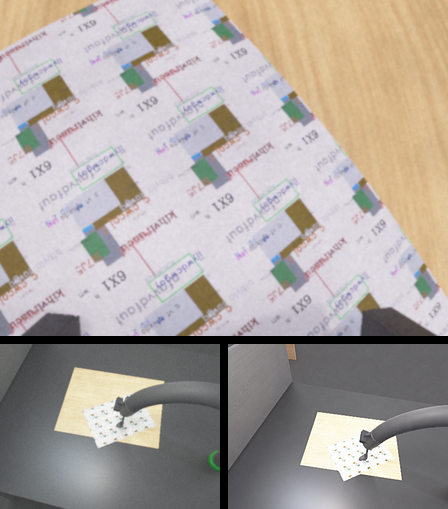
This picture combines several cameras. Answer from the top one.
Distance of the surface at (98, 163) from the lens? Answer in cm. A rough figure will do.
Roughly 15 centimeters.

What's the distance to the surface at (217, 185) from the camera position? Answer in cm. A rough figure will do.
Roughly 16 centimeters.

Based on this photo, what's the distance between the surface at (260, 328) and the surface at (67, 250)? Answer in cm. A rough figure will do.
Roughly 8 centimeters.

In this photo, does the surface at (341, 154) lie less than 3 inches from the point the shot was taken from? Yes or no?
No.

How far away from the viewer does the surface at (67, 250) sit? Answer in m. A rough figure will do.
Roughly 0.14 meters.

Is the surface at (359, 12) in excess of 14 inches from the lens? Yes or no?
No.

